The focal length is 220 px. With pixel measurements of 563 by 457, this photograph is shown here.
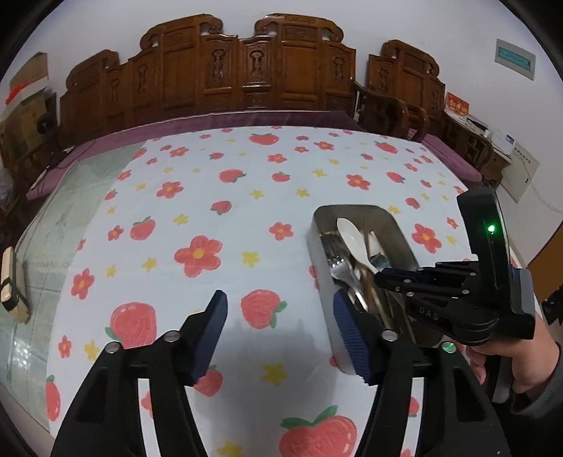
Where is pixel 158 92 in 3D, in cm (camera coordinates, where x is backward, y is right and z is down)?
(-90.5, -72.9, -87.1)

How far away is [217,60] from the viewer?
34.18 inches

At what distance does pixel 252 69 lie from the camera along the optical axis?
3.072ft

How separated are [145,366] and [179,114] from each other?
1.35 m

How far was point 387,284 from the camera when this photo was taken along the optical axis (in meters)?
0.21

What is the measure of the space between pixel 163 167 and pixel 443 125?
1.80 metres

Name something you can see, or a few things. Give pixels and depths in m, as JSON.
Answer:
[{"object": "metal tray", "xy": [398, 234], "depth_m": 0.268}]

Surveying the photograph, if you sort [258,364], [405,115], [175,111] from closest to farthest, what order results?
1. [258,364]
2. [405,115]
3. [175,111]

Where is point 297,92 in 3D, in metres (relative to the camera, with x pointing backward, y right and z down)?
(-1.044, 0.096, -0.847)

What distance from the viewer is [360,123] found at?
1.00 m

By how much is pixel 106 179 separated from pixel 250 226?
441mm

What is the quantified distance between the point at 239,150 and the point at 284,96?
0.84m

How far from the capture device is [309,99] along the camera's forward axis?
1070mm

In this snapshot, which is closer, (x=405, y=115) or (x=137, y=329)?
(x=137, y=329)

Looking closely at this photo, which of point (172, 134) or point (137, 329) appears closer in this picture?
point (137, 329)

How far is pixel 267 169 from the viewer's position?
16.98 inches

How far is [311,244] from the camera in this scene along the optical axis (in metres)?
0.29

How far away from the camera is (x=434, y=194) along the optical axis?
1.422 ft
